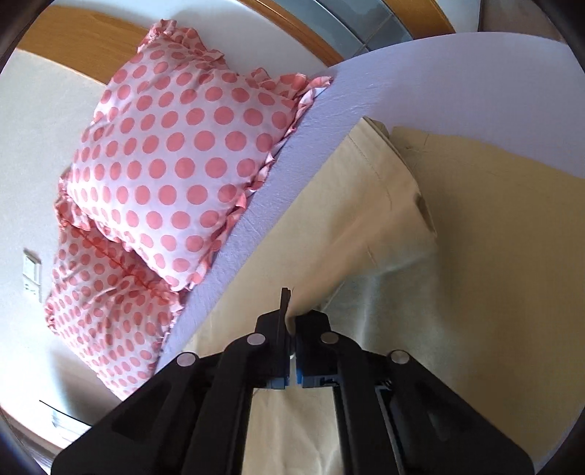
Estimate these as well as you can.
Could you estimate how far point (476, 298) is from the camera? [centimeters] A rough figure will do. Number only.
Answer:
7
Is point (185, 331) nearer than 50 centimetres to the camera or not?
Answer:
Yes.
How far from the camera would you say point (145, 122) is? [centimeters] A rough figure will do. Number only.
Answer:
25
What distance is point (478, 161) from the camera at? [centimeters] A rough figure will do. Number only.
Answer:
8
